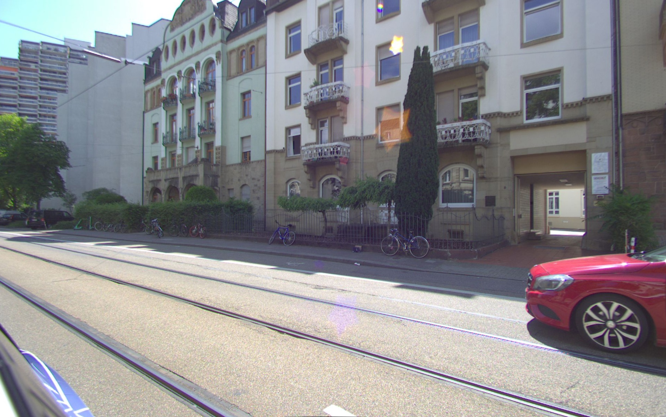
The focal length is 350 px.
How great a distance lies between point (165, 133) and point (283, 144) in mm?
16099

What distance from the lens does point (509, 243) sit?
49.7 feet

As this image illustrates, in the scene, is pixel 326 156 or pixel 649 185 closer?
pixel 649 185

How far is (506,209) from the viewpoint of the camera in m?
15.3

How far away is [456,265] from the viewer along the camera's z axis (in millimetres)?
10399

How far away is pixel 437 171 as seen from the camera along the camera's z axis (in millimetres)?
12445

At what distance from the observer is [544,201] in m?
25.2

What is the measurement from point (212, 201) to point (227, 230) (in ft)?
11.0

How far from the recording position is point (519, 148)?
1505 centimetres

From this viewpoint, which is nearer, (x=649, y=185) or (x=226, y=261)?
(x=226, y=261)

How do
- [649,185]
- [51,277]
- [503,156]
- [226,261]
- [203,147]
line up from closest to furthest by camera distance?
[51,277] < [226,261] < [649,185] < [503,156] < [203,147]

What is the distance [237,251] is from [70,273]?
6.24 meters

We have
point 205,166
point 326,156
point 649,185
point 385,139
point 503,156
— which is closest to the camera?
point 649,185

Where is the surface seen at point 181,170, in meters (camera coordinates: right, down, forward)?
(-12.16, -2.94, 28.87)

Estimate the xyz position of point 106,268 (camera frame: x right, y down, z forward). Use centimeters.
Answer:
(-604, 161, 943)

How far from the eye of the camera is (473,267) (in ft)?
32.6

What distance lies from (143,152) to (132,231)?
1509cm

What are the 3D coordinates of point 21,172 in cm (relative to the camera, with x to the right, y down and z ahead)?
(-3616, -394, 4083)

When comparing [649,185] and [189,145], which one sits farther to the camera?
[189,145]

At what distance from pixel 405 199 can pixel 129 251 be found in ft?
37.2

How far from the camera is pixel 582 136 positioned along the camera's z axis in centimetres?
1366

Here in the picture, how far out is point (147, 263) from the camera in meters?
10.4

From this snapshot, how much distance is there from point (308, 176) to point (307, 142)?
7.79ft
